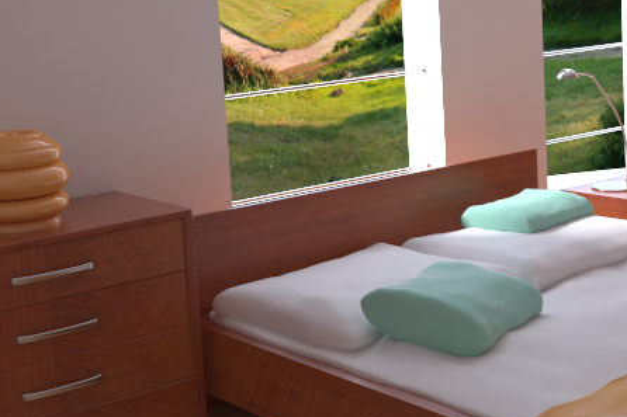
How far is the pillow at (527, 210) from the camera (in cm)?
388.2
